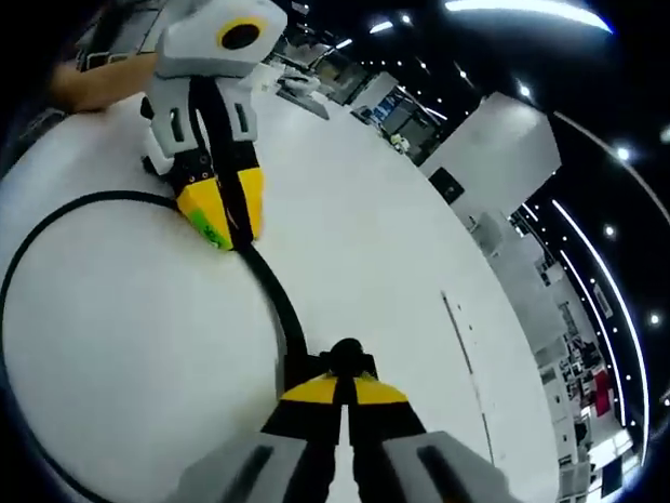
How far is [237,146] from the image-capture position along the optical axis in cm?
13.4

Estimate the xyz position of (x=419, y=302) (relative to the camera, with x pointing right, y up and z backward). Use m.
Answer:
(0.095, -0.057, -0.239)

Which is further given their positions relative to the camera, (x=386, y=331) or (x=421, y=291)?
(x=421, y=291)

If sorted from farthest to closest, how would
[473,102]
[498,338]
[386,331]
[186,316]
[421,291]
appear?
[473,102]
[498,338]
[421,291]
[386,331]
[186,316]

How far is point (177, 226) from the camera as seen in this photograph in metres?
0.123

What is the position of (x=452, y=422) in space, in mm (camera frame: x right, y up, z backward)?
(106, -153, -142)

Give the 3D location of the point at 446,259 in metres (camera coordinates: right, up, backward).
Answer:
(0.220, -0.013, -0.412)

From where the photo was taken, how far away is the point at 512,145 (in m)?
1.968

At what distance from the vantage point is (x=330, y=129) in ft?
1.804

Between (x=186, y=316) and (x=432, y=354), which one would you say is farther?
(x=432, y=354)

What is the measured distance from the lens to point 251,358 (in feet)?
0.338

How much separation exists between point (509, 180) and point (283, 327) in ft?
10.572

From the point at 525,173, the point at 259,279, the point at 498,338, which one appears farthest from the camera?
the point at 525,173

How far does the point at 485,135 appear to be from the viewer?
2.216 metres

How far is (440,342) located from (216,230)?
0.232 meters

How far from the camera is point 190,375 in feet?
0.256

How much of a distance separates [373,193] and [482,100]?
352.8 cm

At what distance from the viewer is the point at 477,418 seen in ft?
0.534

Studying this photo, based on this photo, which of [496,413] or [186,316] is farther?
[496,413]

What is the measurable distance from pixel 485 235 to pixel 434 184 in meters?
0.837

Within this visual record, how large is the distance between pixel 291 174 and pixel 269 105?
305 mm

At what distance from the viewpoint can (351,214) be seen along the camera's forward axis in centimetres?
27.6

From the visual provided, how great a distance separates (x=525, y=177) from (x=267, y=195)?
3368 mm
